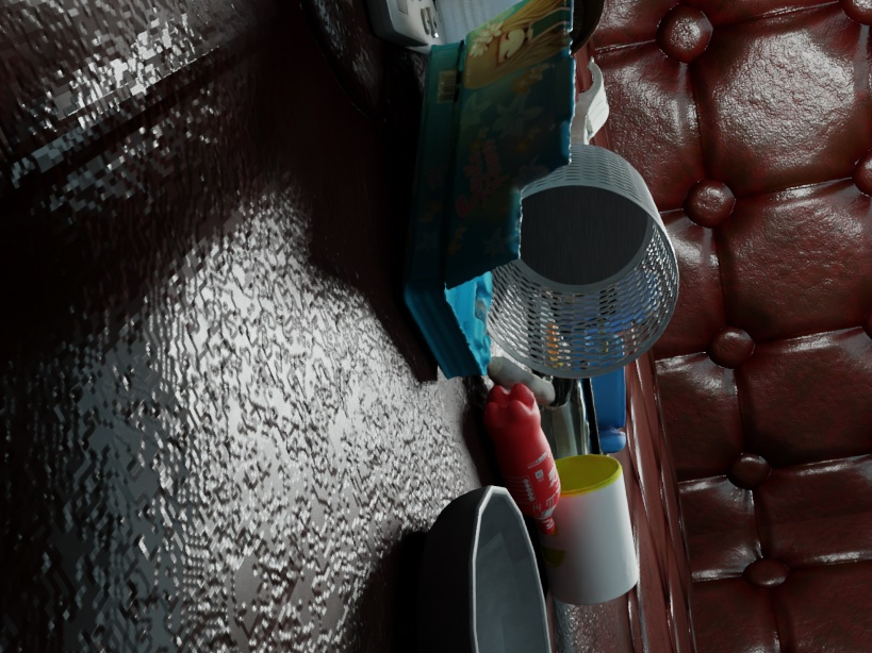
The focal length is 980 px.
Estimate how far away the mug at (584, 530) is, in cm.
84.2
